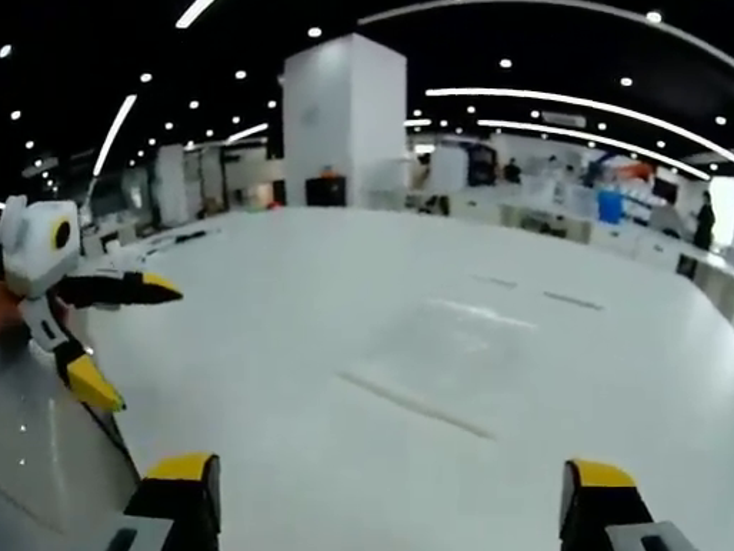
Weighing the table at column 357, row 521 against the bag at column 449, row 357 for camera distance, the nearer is the table.
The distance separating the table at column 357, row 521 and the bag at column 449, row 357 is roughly 8.1 inches.
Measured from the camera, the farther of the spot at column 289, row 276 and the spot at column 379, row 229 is the spot at column 379, row 229.
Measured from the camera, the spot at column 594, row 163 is 160.5 inches away.
